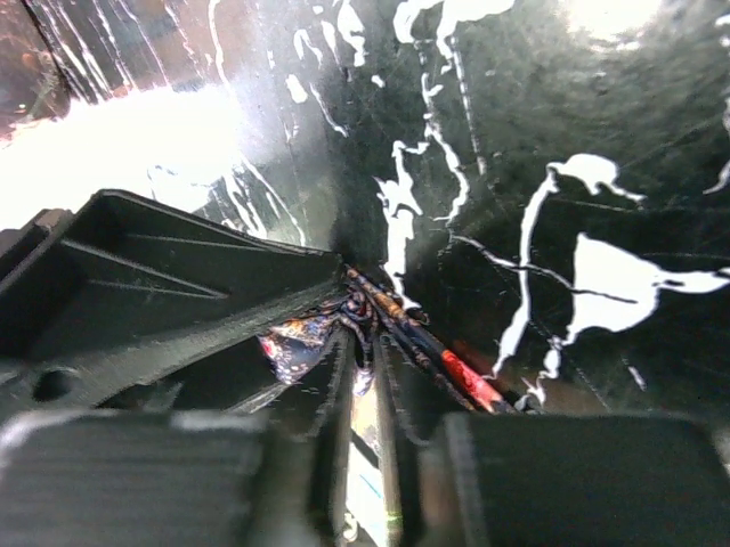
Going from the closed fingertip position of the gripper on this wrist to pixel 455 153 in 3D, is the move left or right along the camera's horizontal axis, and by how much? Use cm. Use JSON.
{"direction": "right", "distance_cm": 1.7}

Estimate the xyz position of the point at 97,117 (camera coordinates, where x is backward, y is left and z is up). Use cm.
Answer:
(-37.7, 23.2, 13.7)

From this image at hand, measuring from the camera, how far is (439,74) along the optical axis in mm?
70

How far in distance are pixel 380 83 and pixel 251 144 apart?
7.7 cm

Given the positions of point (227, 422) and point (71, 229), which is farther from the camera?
point (71, 229)

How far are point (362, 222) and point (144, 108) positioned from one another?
0.177 meters

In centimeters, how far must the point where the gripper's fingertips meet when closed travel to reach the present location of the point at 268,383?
3.7

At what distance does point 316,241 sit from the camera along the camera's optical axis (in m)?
0.153

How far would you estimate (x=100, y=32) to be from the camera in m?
0.208

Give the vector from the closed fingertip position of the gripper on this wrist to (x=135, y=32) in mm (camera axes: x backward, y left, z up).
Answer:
(-21, 89, 114)

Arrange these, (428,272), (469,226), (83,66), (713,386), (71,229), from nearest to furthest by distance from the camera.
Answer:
(713,386) < (469,226) < (428,272) < (71,229) < (83,66)

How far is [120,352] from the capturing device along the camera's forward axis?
0.111 m

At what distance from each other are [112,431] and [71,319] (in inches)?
4.48

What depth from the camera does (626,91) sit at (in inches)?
1.99

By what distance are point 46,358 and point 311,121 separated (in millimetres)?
93

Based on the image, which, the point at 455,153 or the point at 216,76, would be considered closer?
the point at 455,153

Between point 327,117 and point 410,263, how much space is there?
0.040 metres

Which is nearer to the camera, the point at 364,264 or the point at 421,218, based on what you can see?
the point at 421,218

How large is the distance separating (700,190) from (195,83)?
15.3 centimetres

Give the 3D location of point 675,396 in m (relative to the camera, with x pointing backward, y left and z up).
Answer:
(-0.071, -0.049, -0.019)

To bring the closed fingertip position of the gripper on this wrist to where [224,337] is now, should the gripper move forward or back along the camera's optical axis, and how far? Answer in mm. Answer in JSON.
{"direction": "back", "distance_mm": 23}

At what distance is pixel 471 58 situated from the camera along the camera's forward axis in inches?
2.51

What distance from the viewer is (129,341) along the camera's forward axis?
0.386 feet

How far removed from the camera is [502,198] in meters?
0.075

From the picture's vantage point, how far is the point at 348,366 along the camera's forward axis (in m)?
0.120

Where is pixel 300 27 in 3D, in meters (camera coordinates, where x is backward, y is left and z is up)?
(-0.090, 0.014, 0.051)

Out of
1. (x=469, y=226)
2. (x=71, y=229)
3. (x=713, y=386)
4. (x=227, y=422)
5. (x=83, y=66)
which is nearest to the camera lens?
(x=227, y=422)
